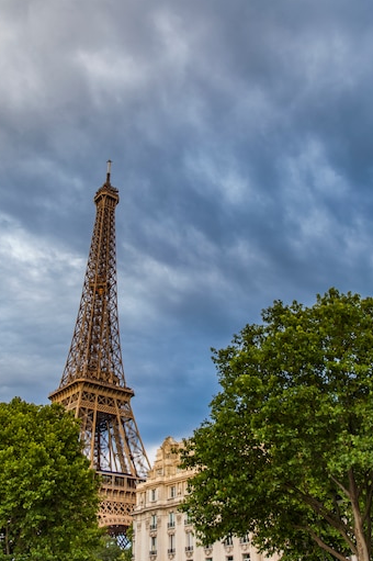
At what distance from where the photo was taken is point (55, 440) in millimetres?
33432

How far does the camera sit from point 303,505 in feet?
75.9

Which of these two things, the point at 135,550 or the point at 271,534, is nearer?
the point at 271,534

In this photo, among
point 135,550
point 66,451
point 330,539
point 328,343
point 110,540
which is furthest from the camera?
point 110,540

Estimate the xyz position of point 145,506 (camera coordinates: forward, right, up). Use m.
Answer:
(57.25, -4.47, -24.53)

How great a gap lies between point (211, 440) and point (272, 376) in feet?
13.6

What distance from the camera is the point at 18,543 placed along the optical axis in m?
30.8

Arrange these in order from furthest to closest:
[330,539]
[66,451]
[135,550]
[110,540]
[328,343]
[110,540] > [135,550] > [66,451] > [330,539] > [328,343]

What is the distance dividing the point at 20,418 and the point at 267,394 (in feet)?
60.1

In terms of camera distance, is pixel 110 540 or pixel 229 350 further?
pixel 110 540

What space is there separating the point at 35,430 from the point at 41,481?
12.1 feet

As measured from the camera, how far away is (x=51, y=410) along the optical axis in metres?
37.0

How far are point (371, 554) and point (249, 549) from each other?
23.4 m

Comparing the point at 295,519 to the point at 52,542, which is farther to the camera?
the point at 52,542

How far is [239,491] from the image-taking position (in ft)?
72.3

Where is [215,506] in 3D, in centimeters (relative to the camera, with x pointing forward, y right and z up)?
(2374, 130, -1014)

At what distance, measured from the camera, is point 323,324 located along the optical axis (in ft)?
74.2

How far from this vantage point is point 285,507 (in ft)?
77.3

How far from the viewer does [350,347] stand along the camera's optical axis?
73.3ft

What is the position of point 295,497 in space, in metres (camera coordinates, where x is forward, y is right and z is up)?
(22.35, 4.59, -9.16)

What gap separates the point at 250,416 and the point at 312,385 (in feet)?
10.8

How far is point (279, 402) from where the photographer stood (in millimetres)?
21293

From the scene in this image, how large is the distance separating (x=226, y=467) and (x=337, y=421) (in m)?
5.44
